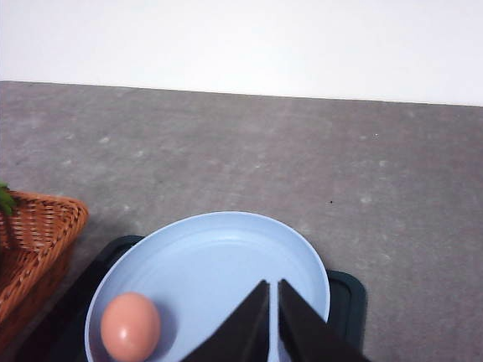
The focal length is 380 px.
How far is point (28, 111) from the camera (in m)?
0.704
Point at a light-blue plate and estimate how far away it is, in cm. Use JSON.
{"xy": [199, 266], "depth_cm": 36.7}
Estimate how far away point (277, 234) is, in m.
0.370
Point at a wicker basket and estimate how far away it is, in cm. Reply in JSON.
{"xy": [38, 236], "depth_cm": 39.9}
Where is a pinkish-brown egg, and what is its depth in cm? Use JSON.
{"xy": [129, 320], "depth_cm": 28.5}
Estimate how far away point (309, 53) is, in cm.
64.2
